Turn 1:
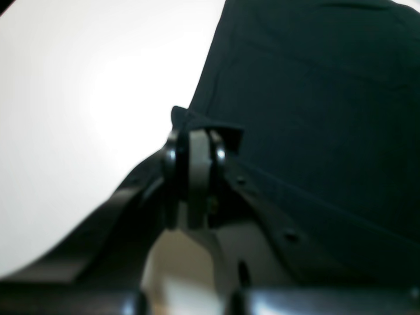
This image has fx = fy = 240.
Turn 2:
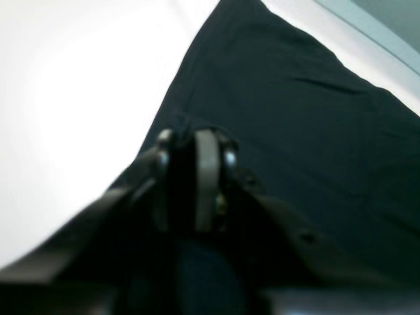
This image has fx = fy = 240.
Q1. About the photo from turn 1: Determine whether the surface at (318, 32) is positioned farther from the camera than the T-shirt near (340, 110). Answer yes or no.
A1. Yes

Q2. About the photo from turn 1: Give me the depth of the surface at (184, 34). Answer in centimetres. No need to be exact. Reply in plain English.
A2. It's 31 cm away.

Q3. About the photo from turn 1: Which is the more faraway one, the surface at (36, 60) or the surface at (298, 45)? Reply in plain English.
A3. The surface at (298, 45) is farther.

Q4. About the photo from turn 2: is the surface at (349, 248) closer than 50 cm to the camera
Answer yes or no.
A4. Yes

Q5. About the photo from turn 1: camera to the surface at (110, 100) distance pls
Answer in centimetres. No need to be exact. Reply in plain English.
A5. It's roughly 25 cm from the lens.

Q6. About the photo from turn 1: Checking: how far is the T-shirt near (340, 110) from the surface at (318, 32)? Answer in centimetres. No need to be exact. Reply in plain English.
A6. Around 13 cm.

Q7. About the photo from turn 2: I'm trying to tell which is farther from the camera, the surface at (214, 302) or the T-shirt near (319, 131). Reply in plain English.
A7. My answer is the T-shirt near (319, 131).

